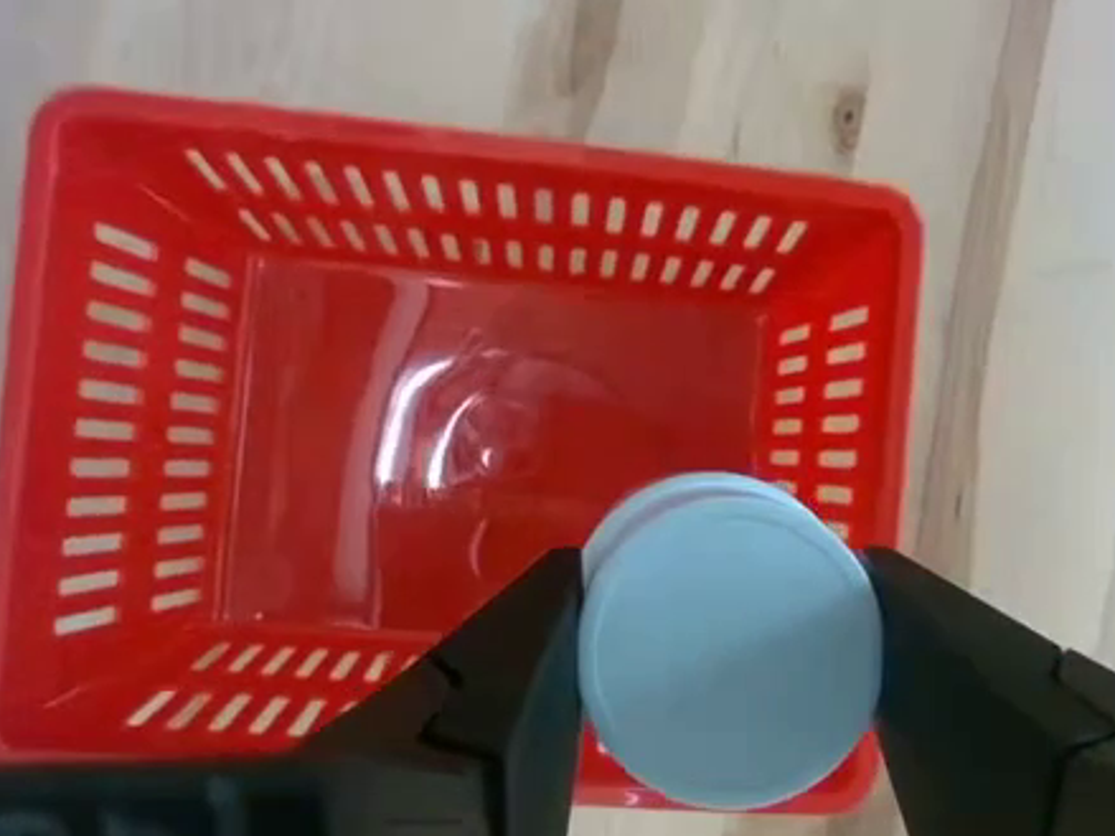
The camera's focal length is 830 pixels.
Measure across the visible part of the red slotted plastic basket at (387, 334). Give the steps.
True span: about 15.3 cm
Edge pixels: (2, 419), (896, 516)
Apparent span = sqrt((896 - 2)^2 + (516 - 419)^2) = 899 px
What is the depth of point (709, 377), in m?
0.199
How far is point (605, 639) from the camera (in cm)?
9.3
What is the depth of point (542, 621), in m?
0.083
